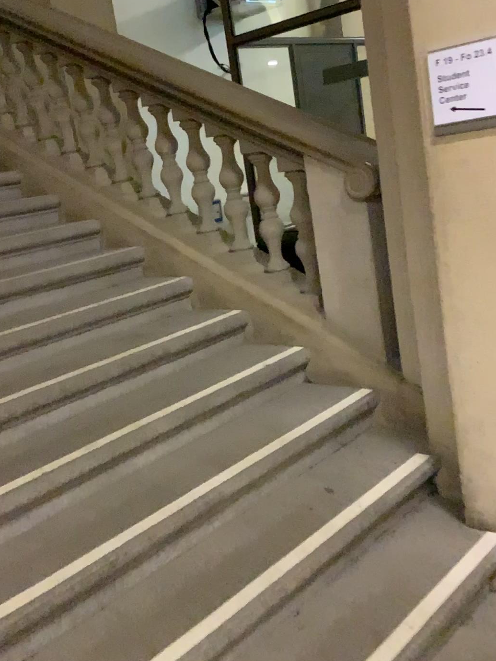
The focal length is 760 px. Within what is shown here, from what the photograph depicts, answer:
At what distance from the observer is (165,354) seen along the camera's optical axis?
3170 mm

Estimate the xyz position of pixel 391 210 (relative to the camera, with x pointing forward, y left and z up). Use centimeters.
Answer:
(268, -50, 42)

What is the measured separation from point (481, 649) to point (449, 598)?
0.50 feet

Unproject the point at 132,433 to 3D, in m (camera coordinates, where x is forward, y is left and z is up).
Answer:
(2.64, 0.40, -0.36)

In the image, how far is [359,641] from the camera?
207 centimetres

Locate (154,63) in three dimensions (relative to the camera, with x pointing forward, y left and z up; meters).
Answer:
(3.60, 0.45, 1.28)

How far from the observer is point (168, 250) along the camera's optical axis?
376 cm

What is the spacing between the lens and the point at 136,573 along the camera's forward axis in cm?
220

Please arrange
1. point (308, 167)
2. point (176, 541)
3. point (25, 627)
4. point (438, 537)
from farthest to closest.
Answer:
1. point (308, 167)
2. point (438, 537)
3. point (176, 541)
4. point (25, 627)

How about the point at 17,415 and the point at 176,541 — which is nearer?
the point at 176,541

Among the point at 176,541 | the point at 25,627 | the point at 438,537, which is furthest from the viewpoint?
the point at 438,537

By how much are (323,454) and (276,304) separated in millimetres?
787

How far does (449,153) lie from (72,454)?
1496 millimetres

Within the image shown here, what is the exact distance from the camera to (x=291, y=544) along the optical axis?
2329 millimetres

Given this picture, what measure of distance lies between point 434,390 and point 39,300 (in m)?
1.74

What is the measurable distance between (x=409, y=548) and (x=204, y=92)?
84.5 inches

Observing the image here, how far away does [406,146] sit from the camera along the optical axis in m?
2.47

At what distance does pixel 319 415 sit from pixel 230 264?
99 cm

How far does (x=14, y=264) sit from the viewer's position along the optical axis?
139 inches

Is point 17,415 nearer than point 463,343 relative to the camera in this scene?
No

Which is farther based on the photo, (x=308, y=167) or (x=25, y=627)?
(x=308, y=167)

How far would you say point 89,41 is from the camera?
3.86 meters

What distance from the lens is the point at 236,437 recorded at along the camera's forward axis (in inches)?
110
